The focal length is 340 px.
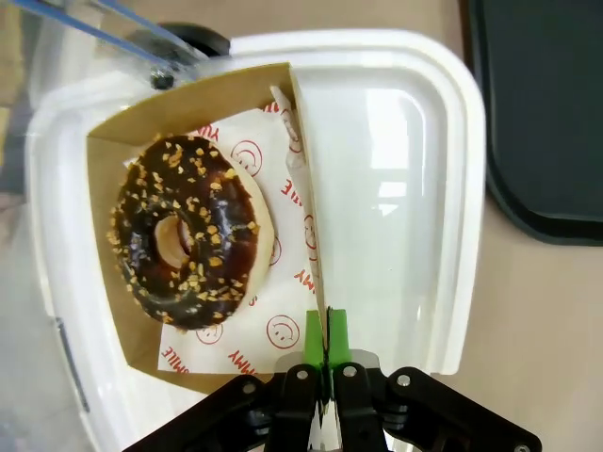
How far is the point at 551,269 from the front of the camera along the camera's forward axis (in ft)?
0.565

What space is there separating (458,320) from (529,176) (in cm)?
9.3

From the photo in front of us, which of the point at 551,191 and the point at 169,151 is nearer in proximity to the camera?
the point at 169,151

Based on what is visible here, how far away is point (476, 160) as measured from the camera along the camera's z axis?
5.92 inches

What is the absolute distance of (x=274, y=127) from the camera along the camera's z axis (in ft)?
0.491

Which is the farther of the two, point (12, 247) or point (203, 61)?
point (12, 247)

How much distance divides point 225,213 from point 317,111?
0.082 m

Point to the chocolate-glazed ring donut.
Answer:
(186, 231)

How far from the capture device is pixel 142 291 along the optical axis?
0.146 metres

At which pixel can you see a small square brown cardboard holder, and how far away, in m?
(108,169), 0.166 m

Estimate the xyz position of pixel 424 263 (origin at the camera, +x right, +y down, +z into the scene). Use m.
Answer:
(0.069, 0.018, 0.183)

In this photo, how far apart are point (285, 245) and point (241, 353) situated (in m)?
0.060

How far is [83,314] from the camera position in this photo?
0.794ft

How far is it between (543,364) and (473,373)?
0.182ft

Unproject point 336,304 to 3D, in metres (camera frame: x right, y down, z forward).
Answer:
(0.021, 0.043, 0.197)

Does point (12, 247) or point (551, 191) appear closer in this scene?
point (551, 191)

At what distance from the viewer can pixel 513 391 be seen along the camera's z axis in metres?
0.190

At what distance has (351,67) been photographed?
0.156 m

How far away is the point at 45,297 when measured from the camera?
0.222 m
